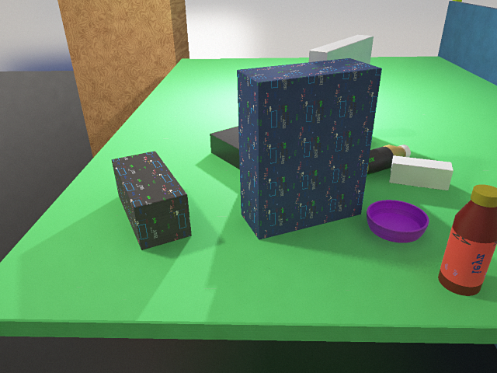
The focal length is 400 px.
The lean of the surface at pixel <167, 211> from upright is 0°.
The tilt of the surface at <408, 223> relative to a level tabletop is 0°.
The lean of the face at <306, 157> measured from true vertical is 0°.
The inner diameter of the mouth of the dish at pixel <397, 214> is 0.09 metres.
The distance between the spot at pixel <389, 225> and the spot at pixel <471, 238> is 0.17 metres.
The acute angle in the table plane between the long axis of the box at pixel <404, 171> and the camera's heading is 71°.
